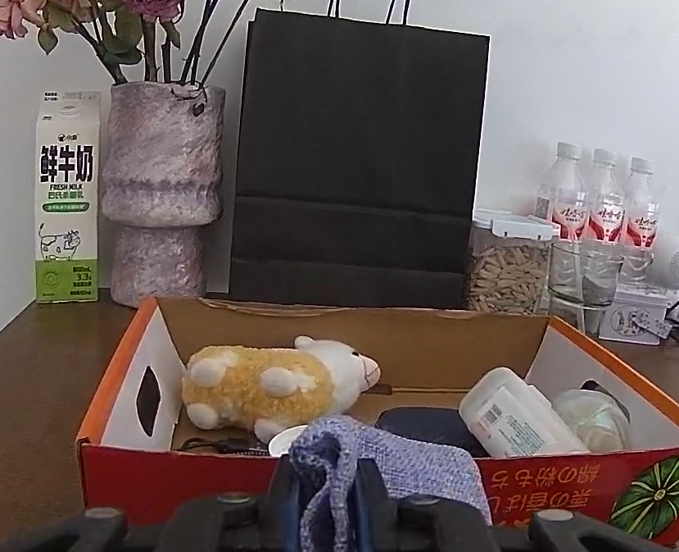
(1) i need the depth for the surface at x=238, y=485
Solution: ~242 mm.
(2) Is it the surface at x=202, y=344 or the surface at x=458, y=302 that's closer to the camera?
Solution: The surface at x=202, y=344.
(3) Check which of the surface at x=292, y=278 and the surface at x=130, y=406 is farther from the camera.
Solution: The surface at x=292, y=278.
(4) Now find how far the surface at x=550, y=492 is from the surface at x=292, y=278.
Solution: ~421 mm.
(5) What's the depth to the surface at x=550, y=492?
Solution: ~268 mm.
